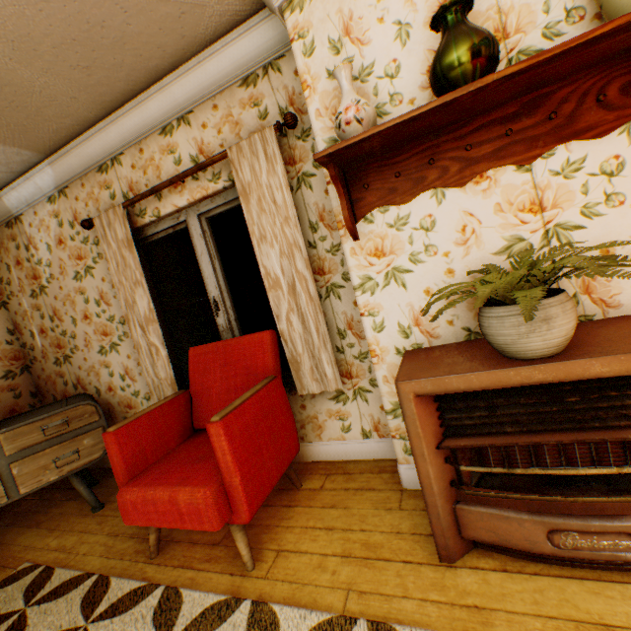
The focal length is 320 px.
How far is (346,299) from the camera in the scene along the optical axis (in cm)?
230

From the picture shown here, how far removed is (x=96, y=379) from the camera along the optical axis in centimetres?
347

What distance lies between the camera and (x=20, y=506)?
3275 mm

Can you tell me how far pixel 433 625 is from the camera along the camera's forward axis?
1243mm

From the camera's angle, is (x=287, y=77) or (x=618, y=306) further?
(x=287, y=77)

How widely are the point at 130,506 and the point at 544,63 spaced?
9.57ft

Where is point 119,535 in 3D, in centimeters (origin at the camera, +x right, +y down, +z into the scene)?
(-145, 163, 234)

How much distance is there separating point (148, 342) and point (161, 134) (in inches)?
70.7

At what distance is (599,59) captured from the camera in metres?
1.29

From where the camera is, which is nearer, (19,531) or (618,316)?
(618,316)

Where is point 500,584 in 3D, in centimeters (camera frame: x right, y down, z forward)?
(78, 113, 133)

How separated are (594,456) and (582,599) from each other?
0.53 metres

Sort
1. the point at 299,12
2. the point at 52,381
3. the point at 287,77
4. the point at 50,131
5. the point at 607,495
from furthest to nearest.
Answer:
the point at 52,381, the point at 50,131, the point at 287,77, the point at 299,12, the point at 607,495

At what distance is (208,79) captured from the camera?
7.57ft

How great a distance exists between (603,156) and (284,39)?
1973mm

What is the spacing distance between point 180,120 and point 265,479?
8.90 ft

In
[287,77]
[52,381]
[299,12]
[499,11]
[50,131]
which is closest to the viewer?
[499,11]

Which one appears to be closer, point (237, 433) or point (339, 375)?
point (237, 433)

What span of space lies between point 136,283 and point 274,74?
201 cm

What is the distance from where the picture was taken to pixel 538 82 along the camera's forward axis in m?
1.35

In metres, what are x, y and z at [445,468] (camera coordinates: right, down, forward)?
(0.60, 0.71, 1.46)

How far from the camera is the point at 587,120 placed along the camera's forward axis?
4.59 ft

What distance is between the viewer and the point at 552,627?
3.74 ft
